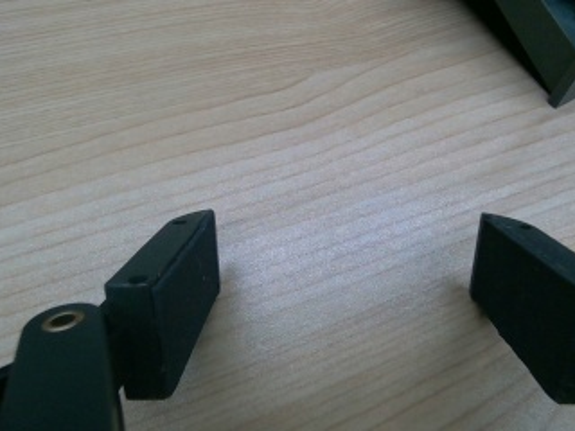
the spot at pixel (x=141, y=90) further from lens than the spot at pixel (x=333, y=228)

Yes

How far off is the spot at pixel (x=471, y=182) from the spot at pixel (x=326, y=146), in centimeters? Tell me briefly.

About 4.9cm, straight-line.

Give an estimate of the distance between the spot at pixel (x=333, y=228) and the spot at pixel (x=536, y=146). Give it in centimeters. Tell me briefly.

7.7cm or so.

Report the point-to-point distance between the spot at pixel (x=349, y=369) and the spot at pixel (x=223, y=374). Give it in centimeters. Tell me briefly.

Around 3.2cm.

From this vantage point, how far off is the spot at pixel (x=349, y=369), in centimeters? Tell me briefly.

Maybe 9.7cm.

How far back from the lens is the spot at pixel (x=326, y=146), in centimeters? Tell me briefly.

Maybe 13.1cm.

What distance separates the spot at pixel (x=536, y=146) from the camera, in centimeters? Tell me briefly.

12.8cm, roughly.

